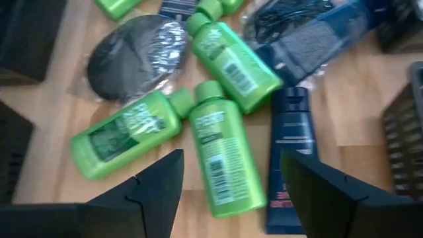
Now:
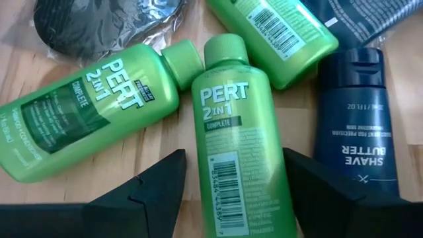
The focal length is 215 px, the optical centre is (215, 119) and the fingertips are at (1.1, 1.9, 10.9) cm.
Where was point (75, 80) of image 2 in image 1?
[117, 117]
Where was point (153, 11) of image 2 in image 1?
[161, 67]
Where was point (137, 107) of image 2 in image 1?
[155, 132]
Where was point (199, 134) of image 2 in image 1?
[197, 146]
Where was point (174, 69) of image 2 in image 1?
[176, 107]
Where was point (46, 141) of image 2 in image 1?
[103, 155]
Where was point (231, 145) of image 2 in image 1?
[217, 150]
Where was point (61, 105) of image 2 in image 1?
[111, 133]
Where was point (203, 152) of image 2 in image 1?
[202, 157]
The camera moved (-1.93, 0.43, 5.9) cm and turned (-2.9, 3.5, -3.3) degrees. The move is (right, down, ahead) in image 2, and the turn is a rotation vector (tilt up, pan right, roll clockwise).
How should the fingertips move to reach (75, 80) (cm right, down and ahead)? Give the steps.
Same point in image 1: (117, 117)
Lens distortion: small
Without the rotation = (117, 117) rotated by (2.9, -3.5, 3.3) degrees = (101, 100)
Shift in x = 101 - 75 = 26 px
Pixels from centre = 101 - 215 = -114 px
Depth = (focal length * move right - pixels from centre * move ahead) / shift = (215 * (-1.93) - (-114) * 5.9) / 26 = (-414.95 - (-672.6)) / 26 = 257.65 / 26 = 9.9 cm
Right of the camera = (x - centre x) * depth / focal length = (75 - 215) * 9.9 / 215 = -6.4 cm
Down from the camera = (y - centre y) * depth / focal length = (80 - 119) * 9.9 / 215 = -1.8 cm
Offset = (right, down, depth) - fingertips = (-6.4, -1.8, 9.9) - (1.1, 1.9, 10.9) = (-7.5, -3.7, -1.0) cm
Between the fingers? no
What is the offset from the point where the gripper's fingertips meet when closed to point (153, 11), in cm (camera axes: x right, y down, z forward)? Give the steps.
Same point in image 1: (161, 67)
Lens distortion: small
Without the rotation = (161, 67) rotated by (2.9, -3.5, 3.3) degrees = (149, 51)
Shift in y = 51 - 11 = 40 px
Pixels from centre = 51 - 119 = -68 px
Depth = (focal length * move down - pixels from centre * move ahead) / shift = (215 * 0.43 - (-68) * 5.9) / 40 = (92.45 - (-401.2)) / 40 = 493.65 / 40 = 12.3 cm
Right of the camera = (x - centre x) * depth / focal length = (153 - 215) * 12.3 / 215 = -3.5 cm
Down from the camera = (y - centre y) * depth / focal length = (11 - 119) * 12.3 / 215 = -6.2 cm
Offset = (right, down, depth) - fingertips = (-3.5, -6.2, 12.3) - (1.1, 1.9, 10.9) = (-4.6, -8.1, 1.4) cm
Between the fingers? no
